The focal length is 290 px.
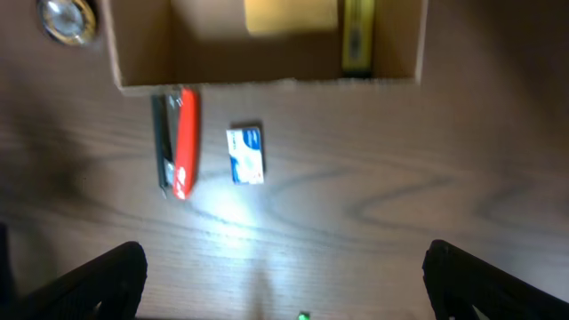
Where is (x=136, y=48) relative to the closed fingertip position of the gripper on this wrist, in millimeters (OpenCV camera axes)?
(-99, -110, 101)

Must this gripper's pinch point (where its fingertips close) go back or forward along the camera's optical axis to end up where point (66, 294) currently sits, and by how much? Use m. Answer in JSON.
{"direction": "back", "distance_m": 0.029}

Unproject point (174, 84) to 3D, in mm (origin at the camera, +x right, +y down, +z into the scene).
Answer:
(-98, -69, 263)

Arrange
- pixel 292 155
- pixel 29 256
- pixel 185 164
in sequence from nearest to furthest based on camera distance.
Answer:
pixel 185 164, pixel 292 155, pixel 29 256

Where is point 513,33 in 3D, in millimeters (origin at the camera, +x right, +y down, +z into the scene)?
(216, -117, 267)

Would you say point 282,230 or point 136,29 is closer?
point 136,29

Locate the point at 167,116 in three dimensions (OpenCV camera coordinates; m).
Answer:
(-0.104, -0.039, 0.263)

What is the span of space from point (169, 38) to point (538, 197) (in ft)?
1.33

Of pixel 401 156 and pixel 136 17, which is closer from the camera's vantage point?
pixel 136 17

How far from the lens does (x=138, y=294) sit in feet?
0.31

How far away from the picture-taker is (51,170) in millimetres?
289

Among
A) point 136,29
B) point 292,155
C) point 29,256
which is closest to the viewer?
point 136,29

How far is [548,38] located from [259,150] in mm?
291

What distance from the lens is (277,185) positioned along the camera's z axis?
29.8cm

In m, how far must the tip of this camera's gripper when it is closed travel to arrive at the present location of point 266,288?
0.26

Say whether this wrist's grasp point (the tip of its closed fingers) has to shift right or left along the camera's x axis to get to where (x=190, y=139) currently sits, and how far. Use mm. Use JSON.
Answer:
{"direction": "left", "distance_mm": 83}

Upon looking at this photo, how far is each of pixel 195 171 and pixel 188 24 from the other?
0.452ft

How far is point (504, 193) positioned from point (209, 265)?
12.94 inches

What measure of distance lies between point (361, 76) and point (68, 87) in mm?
273

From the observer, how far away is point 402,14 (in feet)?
0.63

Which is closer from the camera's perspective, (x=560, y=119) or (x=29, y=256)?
(x=560, y=119)

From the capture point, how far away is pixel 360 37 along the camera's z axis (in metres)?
0.25

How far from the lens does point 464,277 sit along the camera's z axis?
7.2cm

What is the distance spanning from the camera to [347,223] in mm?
310

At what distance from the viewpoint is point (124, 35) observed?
181mm

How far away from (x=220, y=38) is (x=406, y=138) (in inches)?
8.04

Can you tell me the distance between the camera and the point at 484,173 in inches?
11.78
